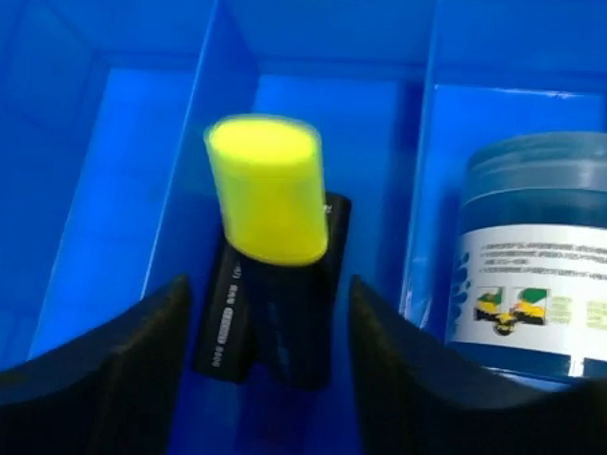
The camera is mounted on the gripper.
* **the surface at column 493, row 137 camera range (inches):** 8.7
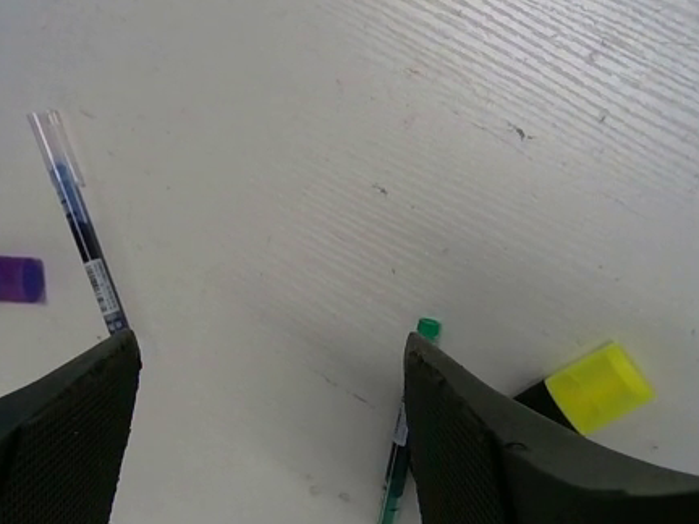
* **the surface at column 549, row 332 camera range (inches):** 10.7
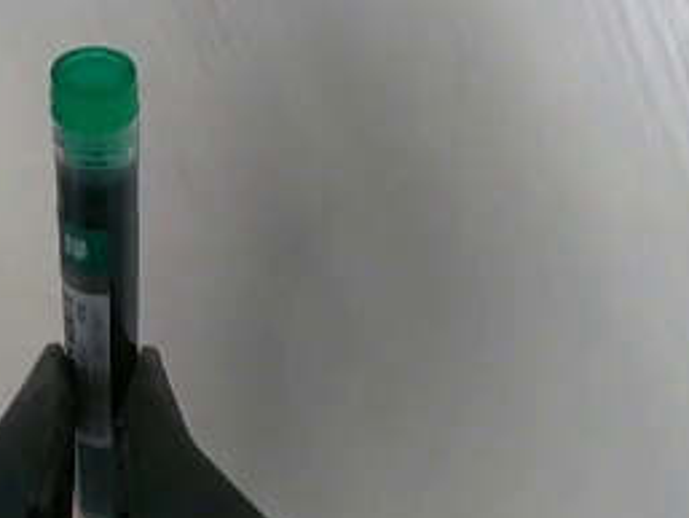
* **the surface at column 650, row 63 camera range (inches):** 10.8
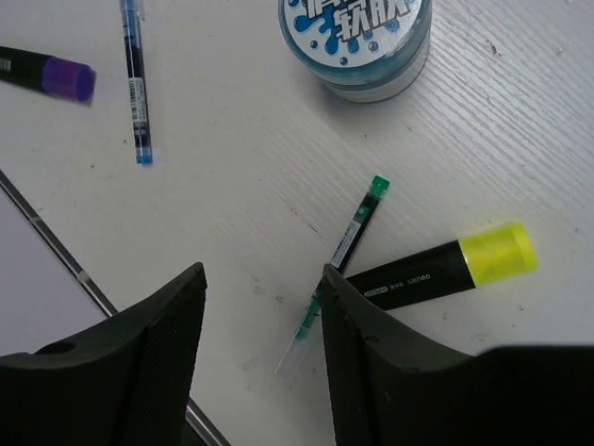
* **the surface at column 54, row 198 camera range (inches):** 12.5
